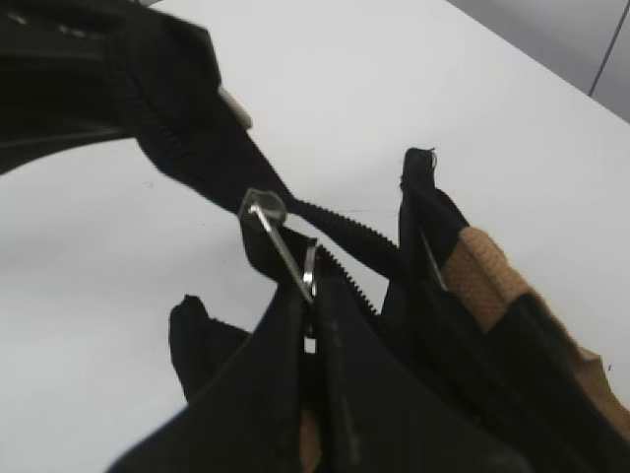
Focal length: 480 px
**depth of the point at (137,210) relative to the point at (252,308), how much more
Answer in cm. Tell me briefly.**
It's 6.9 cm farther away.

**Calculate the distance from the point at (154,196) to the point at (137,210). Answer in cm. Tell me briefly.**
1.7 cm or so.

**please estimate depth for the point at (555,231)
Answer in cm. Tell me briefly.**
31.8 cm or so.

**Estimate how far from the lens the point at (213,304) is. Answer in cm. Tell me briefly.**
Close to 33.1 cm.

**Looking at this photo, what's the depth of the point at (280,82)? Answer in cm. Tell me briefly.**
About 45.3 cm from the camera.

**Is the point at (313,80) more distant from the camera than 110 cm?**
no

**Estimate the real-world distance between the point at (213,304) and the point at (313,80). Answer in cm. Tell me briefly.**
About 22.9 cm, straight-line.

